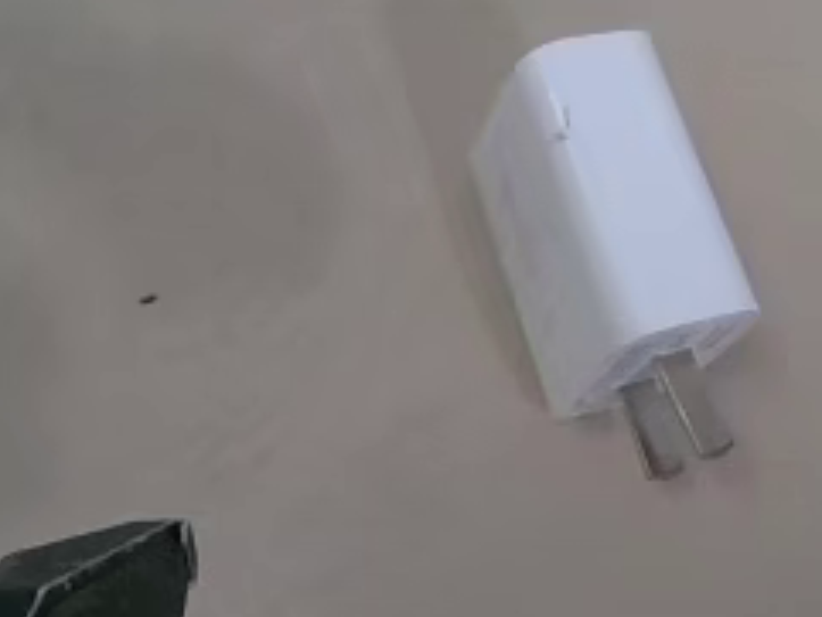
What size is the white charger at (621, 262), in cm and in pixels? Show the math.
Physical size: about 6.7 cm
Edge pixels: (547, 44), (681, 438)
Size in pixels = sqrt((681 - 547)^2 + (438 - 44)^2) = 416 px
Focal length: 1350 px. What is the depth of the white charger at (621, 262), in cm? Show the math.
Depth = focal length * physical size / size in pixels = 1350 * 6.7 / 416 = 21.7 cm
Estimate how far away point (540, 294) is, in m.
0.215
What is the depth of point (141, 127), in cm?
21.5
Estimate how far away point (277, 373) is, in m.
0.211
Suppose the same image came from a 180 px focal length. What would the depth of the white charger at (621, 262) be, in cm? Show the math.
Depth = focal length * physical size / size in pixels = 180 * 6.7 / 416 = 2.9 cm
